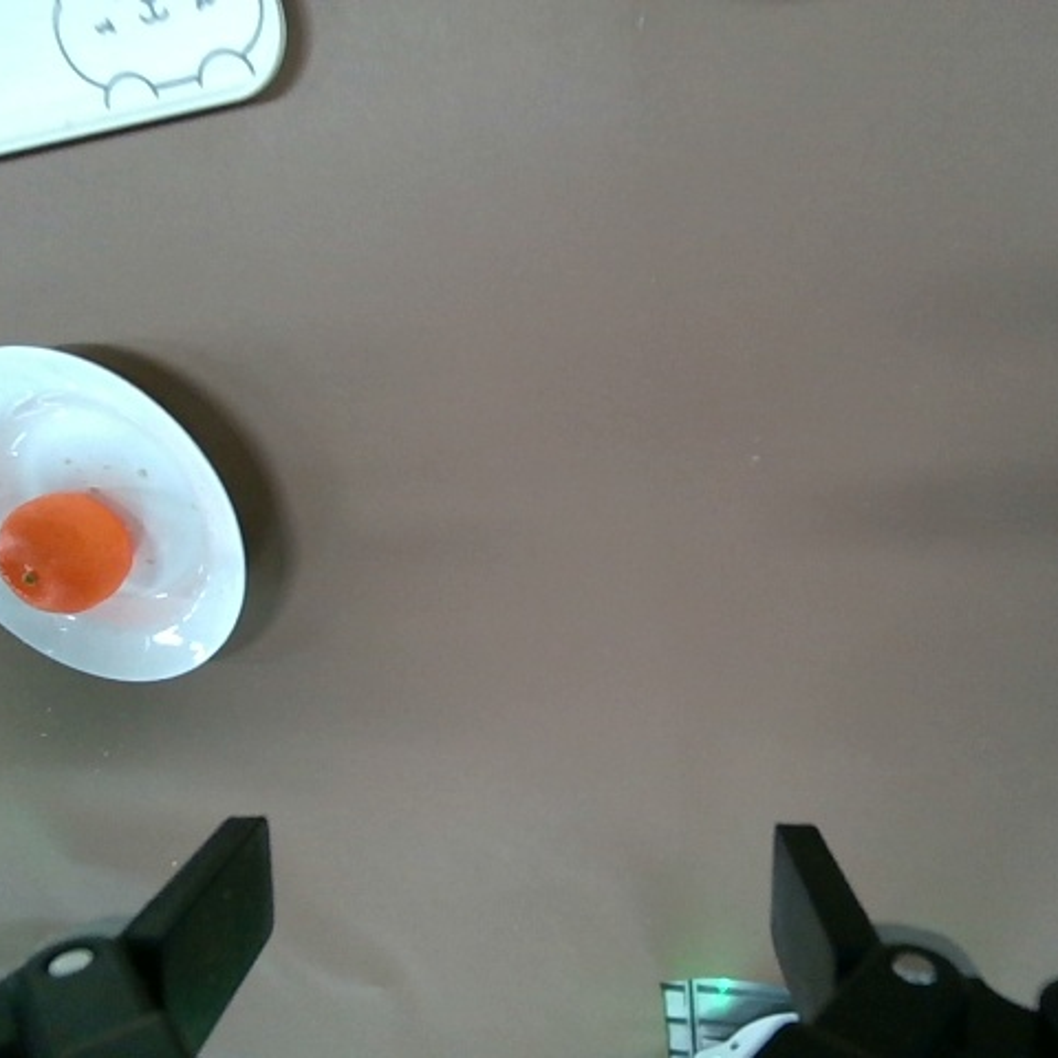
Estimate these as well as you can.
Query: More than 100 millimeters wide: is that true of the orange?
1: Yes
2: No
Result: 2: No
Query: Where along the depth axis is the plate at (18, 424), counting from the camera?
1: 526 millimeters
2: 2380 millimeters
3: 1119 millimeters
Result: 1: 526 millimeters
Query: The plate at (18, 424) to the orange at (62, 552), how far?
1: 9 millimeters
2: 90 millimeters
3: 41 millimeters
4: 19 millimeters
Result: 2: 90 millimeters
